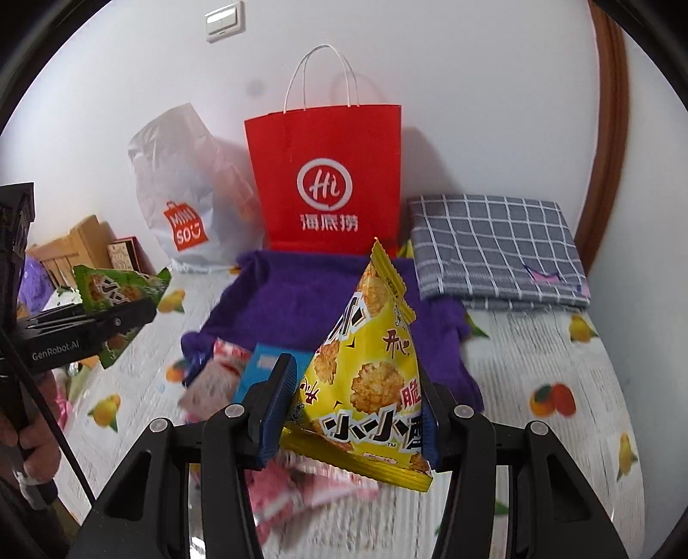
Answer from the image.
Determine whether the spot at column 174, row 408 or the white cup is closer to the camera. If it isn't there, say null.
null

